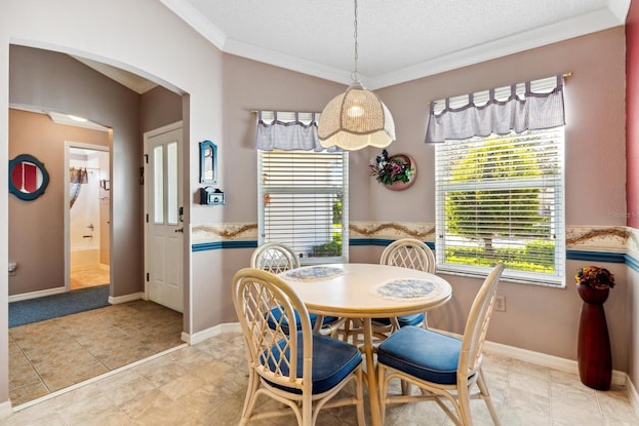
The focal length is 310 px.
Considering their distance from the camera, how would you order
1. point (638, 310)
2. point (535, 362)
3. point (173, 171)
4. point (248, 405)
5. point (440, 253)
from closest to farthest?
point (248, 405) → point (638, 310) → point (535, 362) → point (440, 253) → point (173, 171)

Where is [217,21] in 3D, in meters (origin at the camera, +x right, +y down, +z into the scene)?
(-0.85, -1.61, 2.64)

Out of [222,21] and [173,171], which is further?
[173,171]

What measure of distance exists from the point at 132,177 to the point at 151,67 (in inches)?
82.5

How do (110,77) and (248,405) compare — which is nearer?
(248,405)

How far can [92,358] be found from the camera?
8.06ft

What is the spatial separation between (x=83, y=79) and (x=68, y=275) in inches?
106

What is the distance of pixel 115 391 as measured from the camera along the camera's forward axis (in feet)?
6.62

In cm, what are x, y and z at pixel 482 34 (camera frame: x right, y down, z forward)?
(134, -147, 259)

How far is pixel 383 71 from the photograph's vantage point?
3.28 metres

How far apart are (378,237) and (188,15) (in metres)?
2.67

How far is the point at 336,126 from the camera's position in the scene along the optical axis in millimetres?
1800

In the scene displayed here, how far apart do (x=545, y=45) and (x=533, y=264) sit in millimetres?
1719

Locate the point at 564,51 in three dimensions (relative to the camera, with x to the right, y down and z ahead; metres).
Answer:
(1.85, -1.22, 2.38)

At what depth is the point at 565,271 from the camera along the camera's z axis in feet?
7.78

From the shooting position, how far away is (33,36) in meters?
1.82

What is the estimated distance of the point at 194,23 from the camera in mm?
2680

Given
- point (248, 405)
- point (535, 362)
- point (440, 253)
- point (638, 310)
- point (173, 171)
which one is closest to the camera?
point (248, 405)

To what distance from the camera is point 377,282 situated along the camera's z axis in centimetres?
190

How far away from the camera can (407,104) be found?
318cm

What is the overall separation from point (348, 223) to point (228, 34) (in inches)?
83.7

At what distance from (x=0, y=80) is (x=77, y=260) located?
5.54 m

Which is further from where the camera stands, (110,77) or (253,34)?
(110,77)
